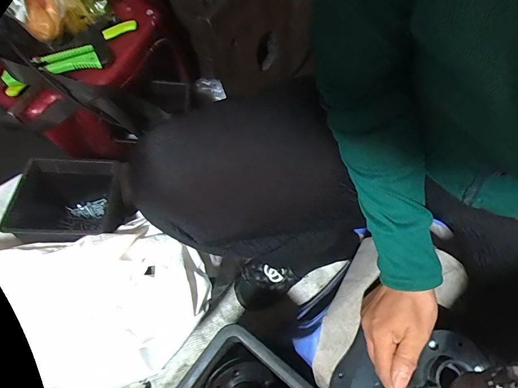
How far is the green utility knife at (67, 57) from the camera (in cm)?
50.5
